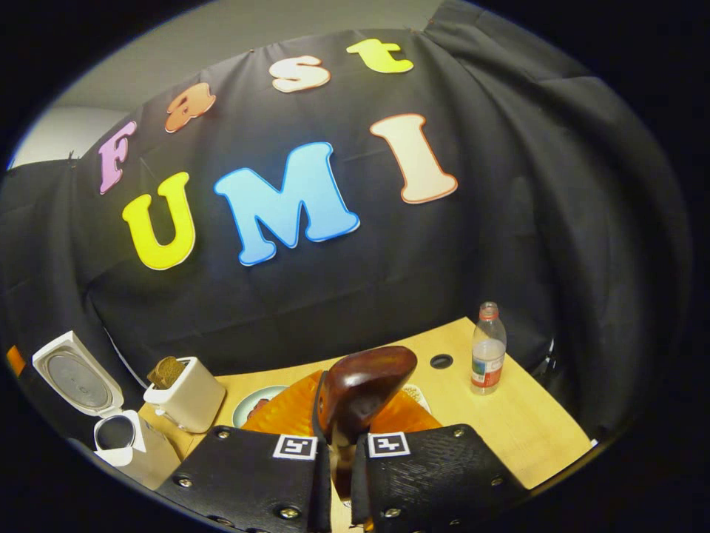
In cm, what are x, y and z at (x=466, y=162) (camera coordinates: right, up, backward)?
(30.9, 32.1, -54.0)

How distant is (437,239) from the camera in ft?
1.892

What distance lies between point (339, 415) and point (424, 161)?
62.7 cm

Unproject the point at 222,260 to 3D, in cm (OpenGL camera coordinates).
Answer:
(-35.3, 1.9, -56.7)

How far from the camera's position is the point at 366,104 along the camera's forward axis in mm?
517

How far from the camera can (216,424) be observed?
0.383 m

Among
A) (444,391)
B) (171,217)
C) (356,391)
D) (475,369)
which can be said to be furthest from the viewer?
(171,217)

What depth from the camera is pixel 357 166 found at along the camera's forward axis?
0.545m

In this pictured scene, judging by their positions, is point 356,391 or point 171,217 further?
point 171,217

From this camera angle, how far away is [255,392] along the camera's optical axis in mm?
476

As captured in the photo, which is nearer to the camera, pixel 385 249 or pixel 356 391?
pixel 356 391

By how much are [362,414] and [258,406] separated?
0.532m

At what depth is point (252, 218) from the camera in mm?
554

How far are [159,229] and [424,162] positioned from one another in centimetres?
78.7

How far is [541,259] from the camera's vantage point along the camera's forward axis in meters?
0.536

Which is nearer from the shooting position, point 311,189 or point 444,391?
point 444,391

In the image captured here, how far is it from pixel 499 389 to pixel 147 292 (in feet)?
3.265

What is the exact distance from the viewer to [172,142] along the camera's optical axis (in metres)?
0.483

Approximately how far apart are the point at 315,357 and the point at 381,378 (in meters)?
0.632

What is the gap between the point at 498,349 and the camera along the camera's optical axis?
0.975 feet

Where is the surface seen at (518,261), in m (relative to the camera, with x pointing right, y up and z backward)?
(0.466, 0.018, -0.560)

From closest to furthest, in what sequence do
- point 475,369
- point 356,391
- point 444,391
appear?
point 356,391 → point 475,369 → point 444,391

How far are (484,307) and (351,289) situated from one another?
352 millimetres
